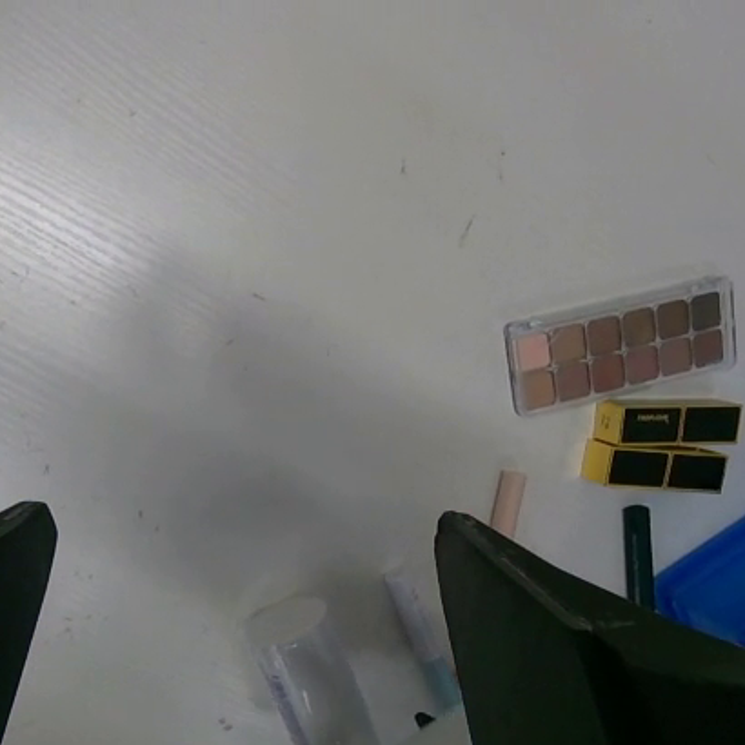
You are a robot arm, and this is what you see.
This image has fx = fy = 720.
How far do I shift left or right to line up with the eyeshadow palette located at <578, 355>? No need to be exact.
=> It comes to 0.17 m to the right.
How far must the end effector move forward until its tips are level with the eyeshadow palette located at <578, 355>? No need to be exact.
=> Something like 0.20 m.
